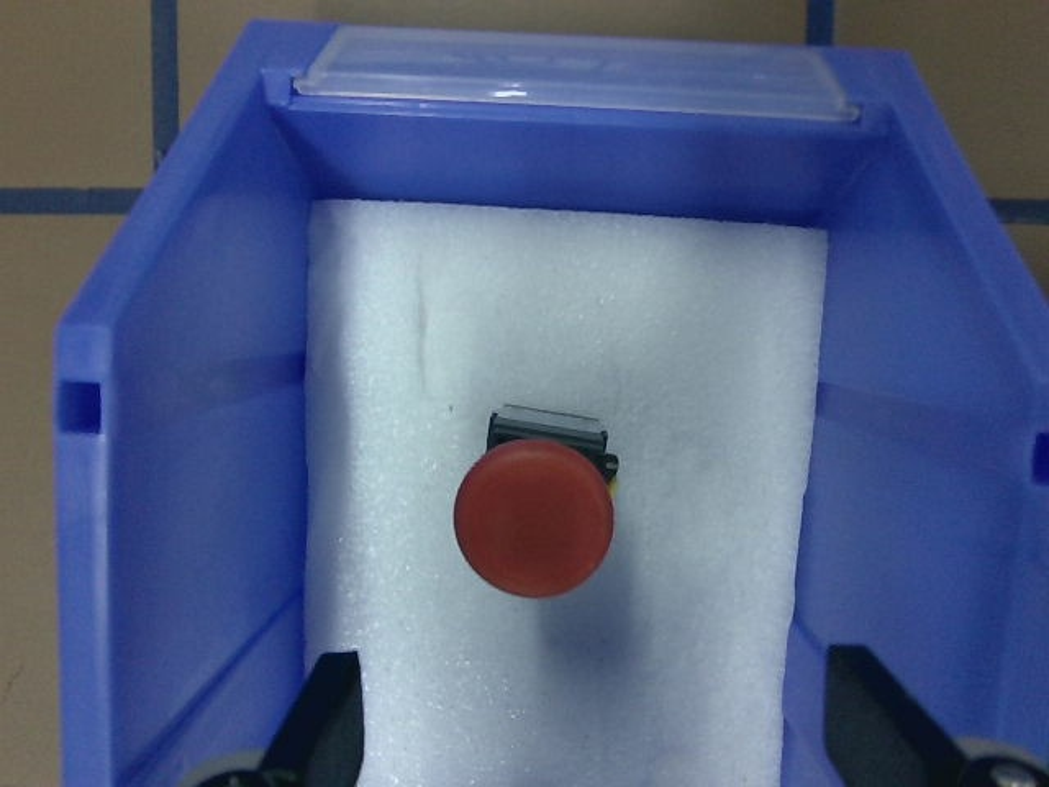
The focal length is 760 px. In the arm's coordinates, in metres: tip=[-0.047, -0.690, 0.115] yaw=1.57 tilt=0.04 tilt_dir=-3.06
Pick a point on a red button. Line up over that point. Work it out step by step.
Red button: at (533, 504)
Where the gripper would land: (569, 546)
Offset right in the image ≈ -0.010 m
Offset up in the image ≈ 0.031 m
Image right, in the arm's axes = (cos(yaw), sin(yaw)) = (cos(1.57), sin(1.57)) = (0.001, 1.000)
Image up, in the arm's axes = (-sin(yaw), cos(yaw)) = (-1.000, 0.001)
Move = offset right * image right + offset up * image up = -0.010 * (0.001, 1.000) + 0.031 * (-1.000, 0.001) = (-0.031, -0.010) m
Target = tip + move = (-0.047, -0.690) + (-0.031, -0.010) = (-0.078, -0.700) m
Length of the move = sqrt((-0.031)^2 + (-0.010)^2) = 0.033 m
Already lined up (within 0.02 m)? 0.033 >= 0.02, so no
